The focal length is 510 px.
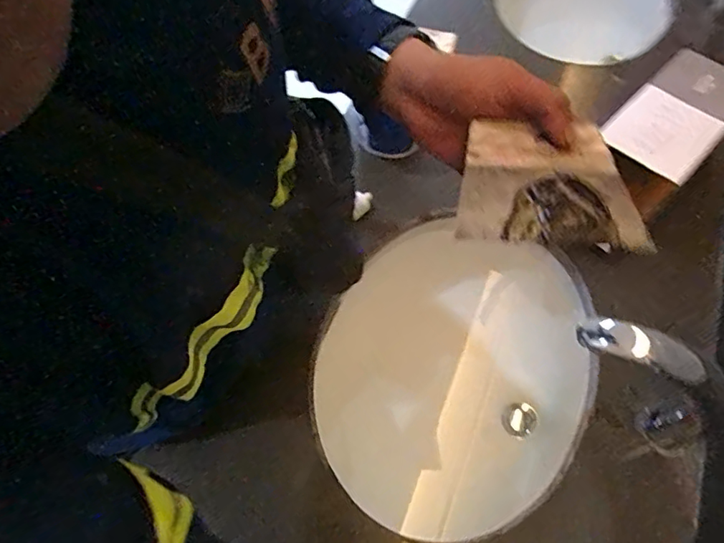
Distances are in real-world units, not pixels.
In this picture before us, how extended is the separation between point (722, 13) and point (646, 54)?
150 mm

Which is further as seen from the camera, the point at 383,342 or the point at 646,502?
the point at 383,342

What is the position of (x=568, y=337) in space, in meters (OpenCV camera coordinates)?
(0.309, 0.099, 0.765)

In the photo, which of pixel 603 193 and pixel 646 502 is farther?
pixel 646 502

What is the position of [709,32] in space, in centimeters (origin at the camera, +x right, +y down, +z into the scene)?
(65.1, -44.8, 95.8)

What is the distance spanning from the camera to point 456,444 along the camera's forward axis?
0.749 m

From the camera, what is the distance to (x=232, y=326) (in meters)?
0.386

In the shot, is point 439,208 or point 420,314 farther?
point 420,314

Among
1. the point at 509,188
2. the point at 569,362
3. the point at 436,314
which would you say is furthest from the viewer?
the point at 436,314

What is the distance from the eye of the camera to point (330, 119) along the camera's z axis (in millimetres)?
518

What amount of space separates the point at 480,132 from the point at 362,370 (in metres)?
0.494

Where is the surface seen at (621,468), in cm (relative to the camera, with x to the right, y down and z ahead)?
(29.3, 22.3, 57.8)

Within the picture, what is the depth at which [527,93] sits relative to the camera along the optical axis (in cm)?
32.6

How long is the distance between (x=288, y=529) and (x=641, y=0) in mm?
1208

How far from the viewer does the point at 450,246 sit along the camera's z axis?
2.881 feet

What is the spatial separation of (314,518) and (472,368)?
0.373m

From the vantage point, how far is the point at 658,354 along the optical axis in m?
0.475

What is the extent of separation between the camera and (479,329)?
0.830 meters

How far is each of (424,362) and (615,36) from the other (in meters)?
0.877

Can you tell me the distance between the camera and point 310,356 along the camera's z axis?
63.6cm

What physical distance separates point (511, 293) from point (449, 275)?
0.106 metres

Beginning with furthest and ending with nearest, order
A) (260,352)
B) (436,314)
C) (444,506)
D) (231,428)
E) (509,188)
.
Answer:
1. (436,314)
2. (444,506)
3. (260,352)
4. (231,428)
5. (509,188)

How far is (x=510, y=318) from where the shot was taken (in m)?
0.815
